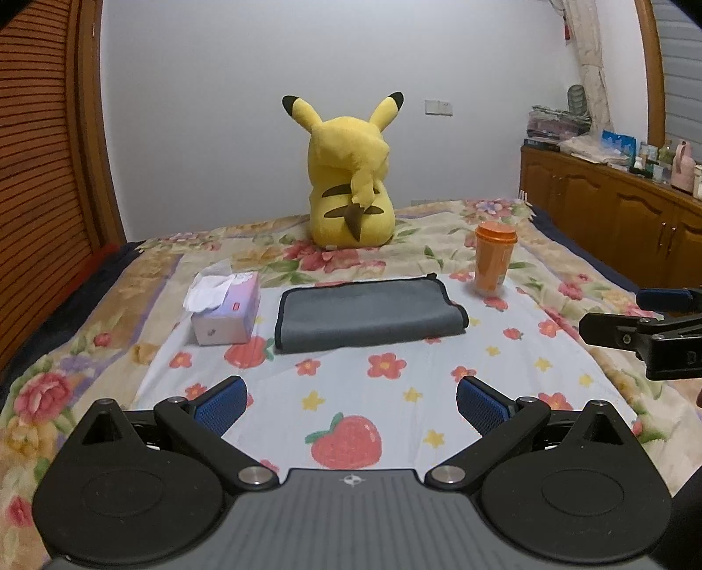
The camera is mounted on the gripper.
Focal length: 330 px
How far do you reckon the spot at x=308, y=458 is from the grey towel at x=368, y=314?
[A] 0.27 m
[B] 0.13 m
[A]
How far do you reckon the orange lidded cup at x=493, y=257 is from the tissue box at x=223, y=311?
[A] 0.33 m
[B] 0.23 m
[C] 0.47 m
[C]
How far do you reckon the spot at x=299, y=181 is from the spot at x=467, y=524?
[A] 1.87 m
[B] 3.58 m
[C] 6.83 m
[A]
How far do you reckon the yellow plush toy at x=351, y=175 is from the wooden cabinet at x=614, y=219?
[A] 5.40 m
[B] 3.34 m
[C] 2.06 m
[D] 1.27 m
[D]
